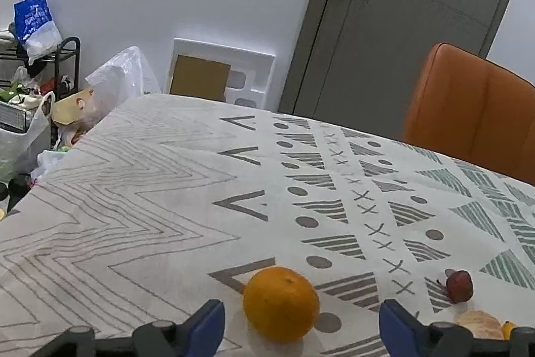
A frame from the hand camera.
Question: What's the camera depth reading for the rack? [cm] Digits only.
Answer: 126.8

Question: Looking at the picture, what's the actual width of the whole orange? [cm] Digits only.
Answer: 4.4

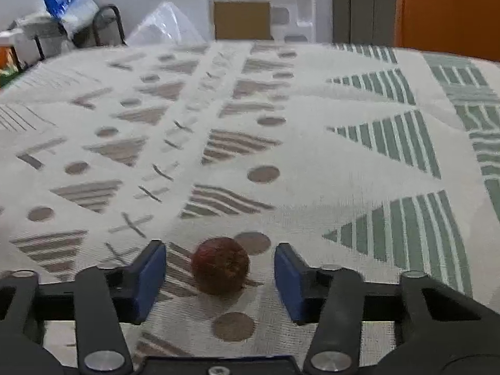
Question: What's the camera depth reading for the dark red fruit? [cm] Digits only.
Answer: 16.1

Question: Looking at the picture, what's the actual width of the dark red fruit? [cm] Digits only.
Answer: 2.6

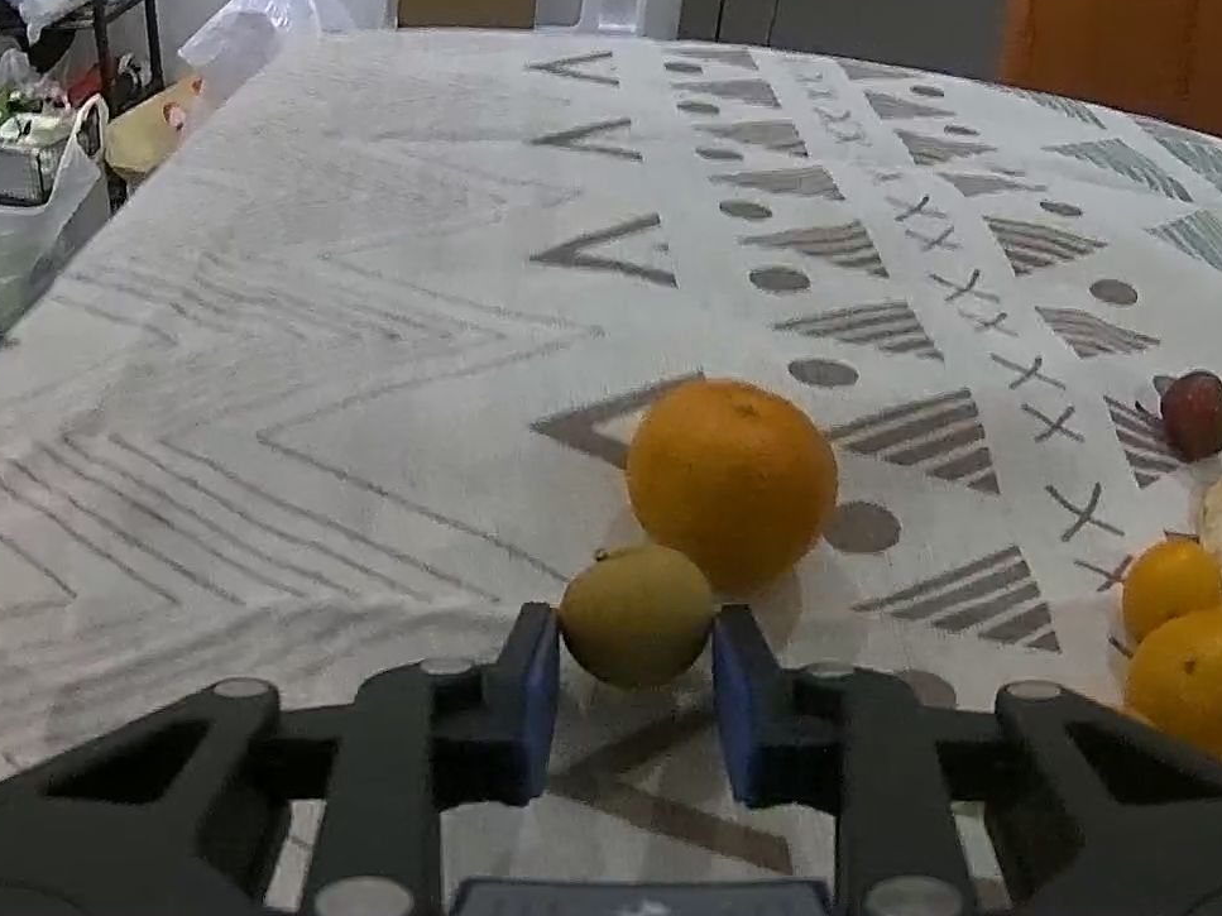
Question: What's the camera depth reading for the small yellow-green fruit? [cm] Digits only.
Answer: 14.6

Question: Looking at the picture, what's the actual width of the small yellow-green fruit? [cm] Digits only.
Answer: 2.5

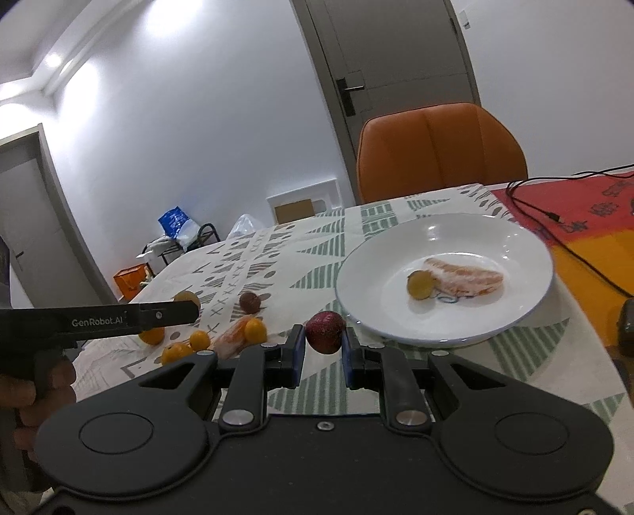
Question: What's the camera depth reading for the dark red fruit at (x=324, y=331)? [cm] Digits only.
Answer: 13.1

